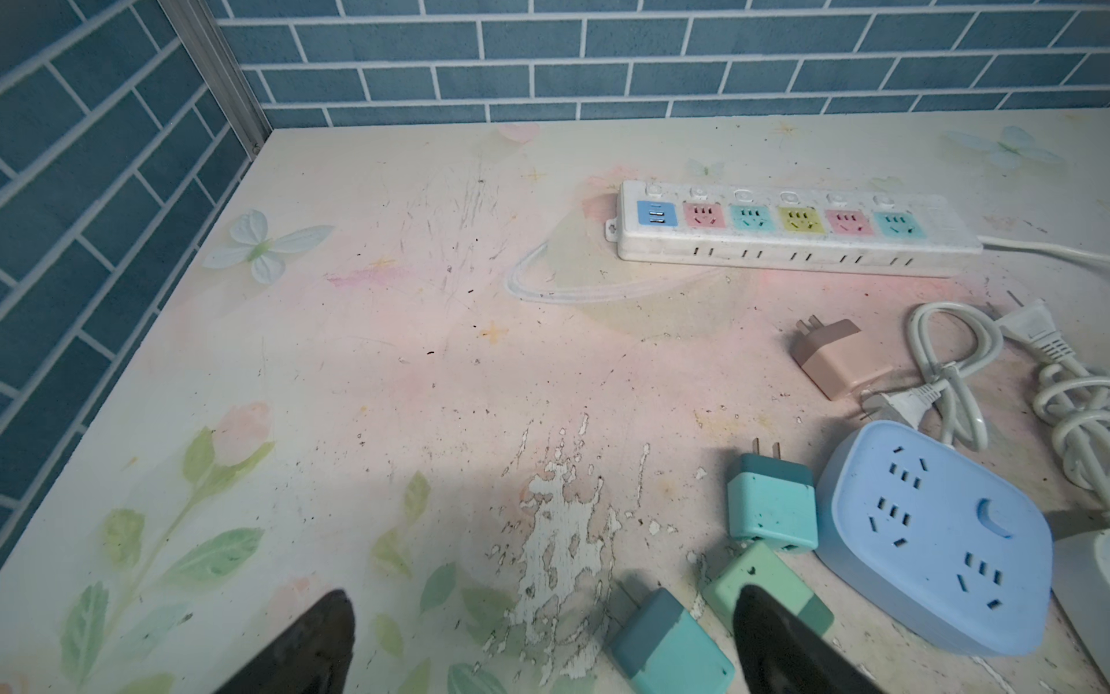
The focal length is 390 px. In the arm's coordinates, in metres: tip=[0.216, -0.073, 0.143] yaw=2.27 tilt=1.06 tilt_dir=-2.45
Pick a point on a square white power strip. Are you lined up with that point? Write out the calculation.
Square white power strip: pixel (695, 225)
Where the gripper would land if lowered vertically: (536, 625)
Error right in the picture ≈ 0.136 m
Error up in the picture ≈ 0.276 m
Picture right, in the arm's axes = (cos(yaw), sin(yaw)) = (cos(2.27), sin(2.27)) = (-0.644, 0.765)
Picture up, in the arm's axes = (-sin(yaw), cos(yaw)) = (-0.765, -0.644)
Move = error right × picture right + error up × picture up = 0.136 × (-0.644, 0.765) + 0.276 × (-0.765, -0.644) = (-0.299, -0.074) m
New position = tip + move = (0.216, -0.073) + (-0.299, -0.074) = (-0.083, -0.147) m
Length of the move = √((-0.299)² + (-0.074)²) = 0.308 m
Lined up (within 0.02 m)? 0.308 ≥ 0.02, so no
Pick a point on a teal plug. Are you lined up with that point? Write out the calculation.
Teal plug: pixel (772, 502)
Where the gripper would land if lowered vertically: (536, 625)
Error right in the picture ≈ 0.132 m
Error up in the picture ≈ 0.053 m
Picture right, in the arm's axes = (cos(yaw), sin(yaw)) = (cos(2.27), sin(2.27)) = (-0.644, 0.765)
Picture up, in the arm's axes = (-sin(yaw), cos(yaw)) = (-0.765, -0.644)
Move = error right × picture right + error up × picture up = 0.132 × (-0.644, 0.765) + 0.053 × (-0.765, -0.644) = (-0.126, 0.067) m
New position = tip + move = (0.216, -0.073) + (-0.126, 0.067) = (0.090, -0.006) m
Length of the move = √((-0.126)² + 0.067²) = 0.143 m
Lined up (within 0.02 m)? 0.143 ≥ 0.02, so no
